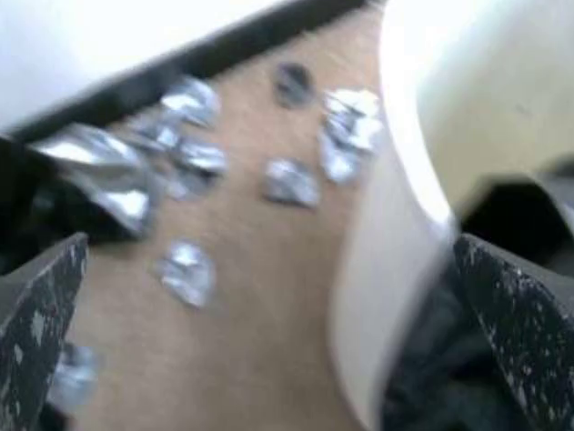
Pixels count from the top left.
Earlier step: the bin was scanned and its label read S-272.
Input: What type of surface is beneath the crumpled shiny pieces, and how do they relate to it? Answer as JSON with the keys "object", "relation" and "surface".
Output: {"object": "crumpled silver pieces", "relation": "on", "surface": "brown floor-like surface"}
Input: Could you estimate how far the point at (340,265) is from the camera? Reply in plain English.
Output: Relative to the camera, the point at (340,265) sits at a depth of 0.509 m.
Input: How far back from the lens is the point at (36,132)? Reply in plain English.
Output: The distance from the camera to the point at (36,132) is 0.477 m.
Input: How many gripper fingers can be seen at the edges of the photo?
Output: Two
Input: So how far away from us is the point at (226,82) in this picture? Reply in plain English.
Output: The distance between the camera and the point at (226,82) comes out to 0.585 m.
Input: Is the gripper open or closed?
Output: Open
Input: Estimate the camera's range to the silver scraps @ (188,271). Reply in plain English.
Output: From the lens, the silver scraps @ (188,271) are about 0.479 m away.
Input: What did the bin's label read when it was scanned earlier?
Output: S-272
